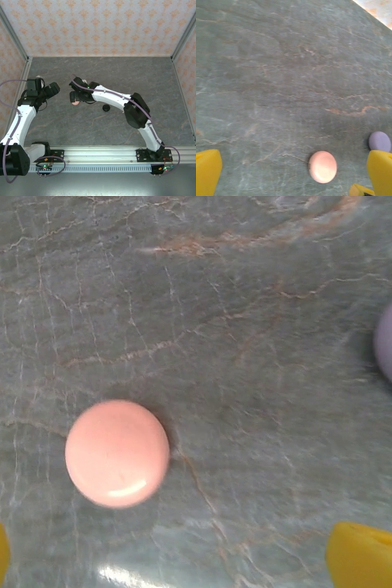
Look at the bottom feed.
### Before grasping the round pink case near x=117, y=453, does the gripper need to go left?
Yep.

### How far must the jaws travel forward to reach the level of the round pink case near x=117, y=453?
6.2 cm.

